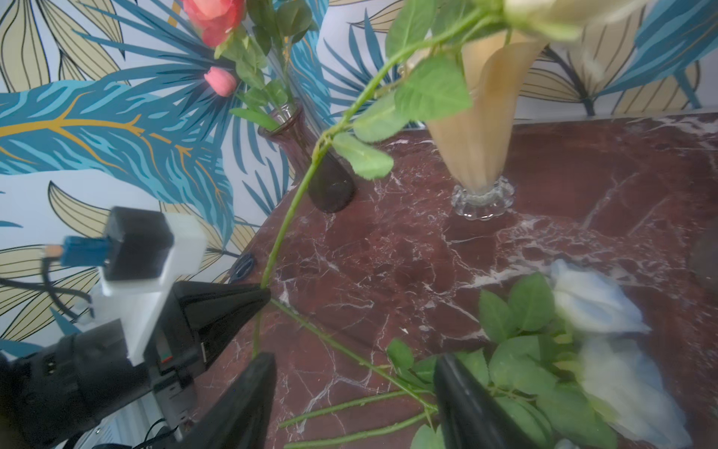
would 27cm of forward travel leave the gripper short of the green stem @ [385, 396]
Format: JSON
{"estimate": false}
Give me the side offset to the green stem @ [385, 396], measured from the fingertips. Measure in centimetres. Format: JSON Use signs: + is right.
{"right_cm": 4.0}
up or down, end-effector frame, gripper line to the green stem @ [385, 396], how far
Measure in centimetres. Format: JSON Positive means down.
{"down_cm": 24.1}
